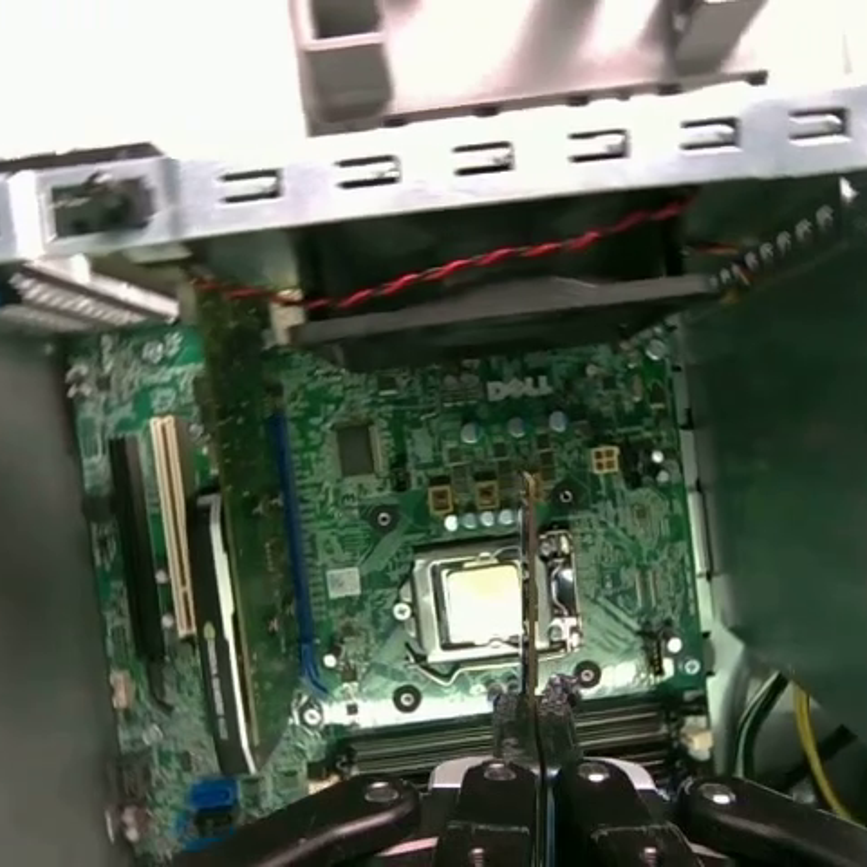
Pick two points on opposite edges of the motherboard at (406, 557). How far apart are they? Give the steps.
Physical size: about 24.3 cm
Endpoints: (100, 589), (689, 528)
Size in pixels = sqrt((689 - 100)^2 + (589 - 528)^2) = 592 px
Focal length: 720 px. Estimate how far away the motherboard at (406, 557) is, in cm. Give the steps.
Depth = focal length * physical size / size in pixels = 720 * 24.3 / 592 = 29.6 cm
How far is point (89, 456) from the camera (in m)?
0.288
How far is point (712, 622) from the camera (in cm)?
30.8
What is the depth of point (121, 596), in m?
0.289
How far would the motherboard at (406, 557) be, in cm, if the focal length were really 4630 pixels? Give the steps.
Depth = focal length * physical size / size in pixels = 4630 * 24.3 / 592 = 190.0 cm
